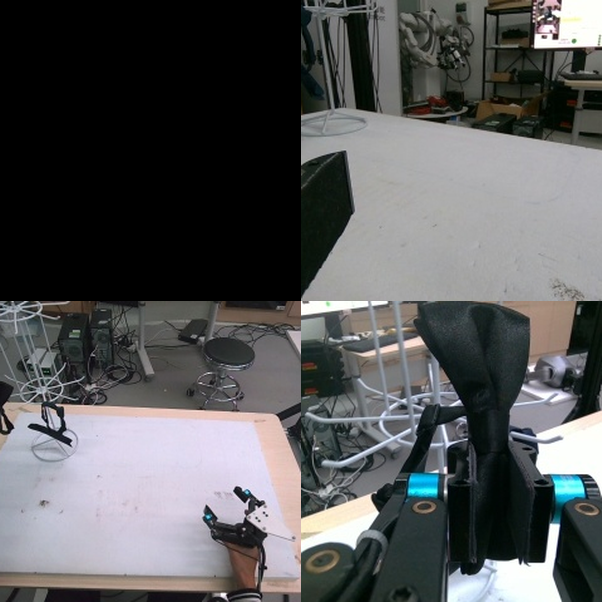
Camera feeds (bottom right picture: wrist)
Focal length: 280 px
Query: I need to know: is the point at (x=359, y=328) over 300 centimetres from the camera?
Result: No.
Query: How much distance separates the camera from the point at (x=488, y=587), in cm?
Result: 31.6 centimetres.
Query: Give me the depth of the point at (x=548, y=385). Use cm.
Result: 252.1 centimetres.
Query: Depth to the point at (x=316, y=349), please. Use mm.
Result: 2337 millimetres.
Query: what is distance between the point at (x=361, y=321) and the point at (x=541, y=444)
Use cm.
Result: 203.7 centimetres.
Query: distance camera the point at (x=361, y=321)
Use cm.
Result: 212.3 centimetres.
